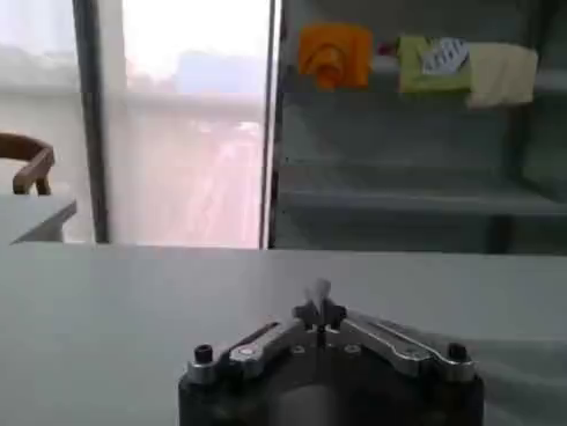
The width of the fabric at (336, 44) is 18 centimetres.
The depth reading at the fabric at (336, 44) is 94 centimetres.
